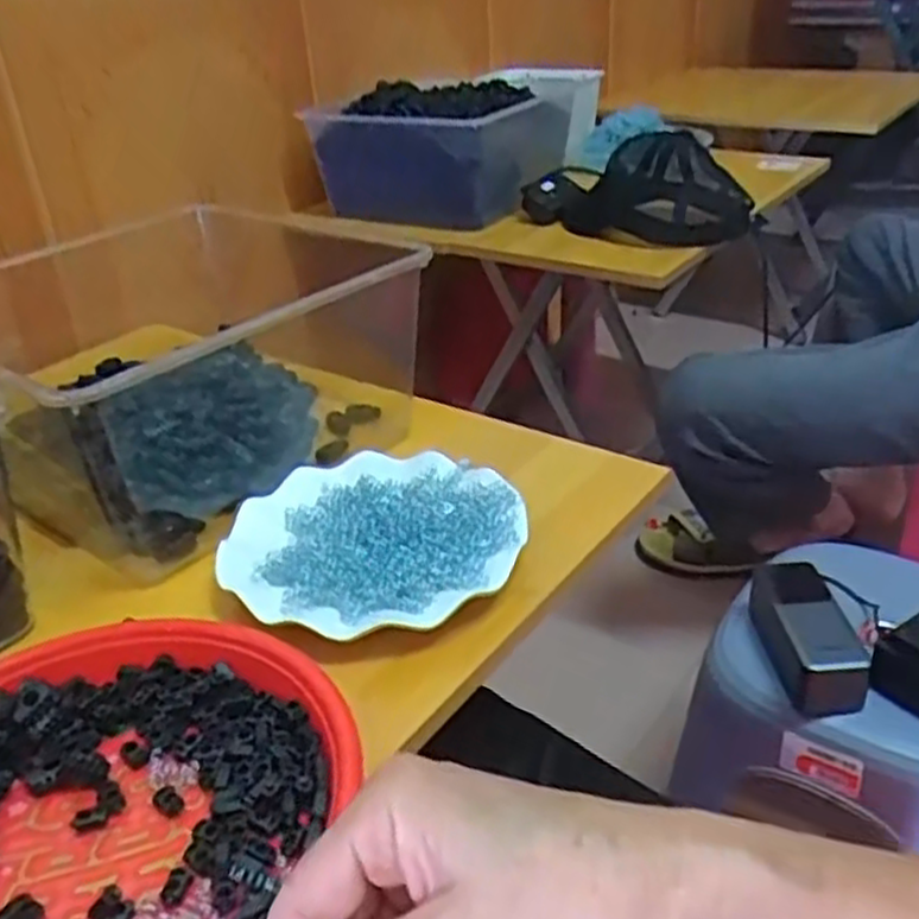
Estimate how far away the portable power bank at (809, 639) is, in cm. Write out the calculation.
Endpoints: (773, 563), (848, 714)
Real size: about 13.8 cm
Size in the image = sqrt((848 - 773)^2 + (714 - 563)^2) = 169 px
Focal length: about 900 px
Distance from the camera = focal length * real size / size in the image = 900 * 13.8 / 169 = 73.5 cm
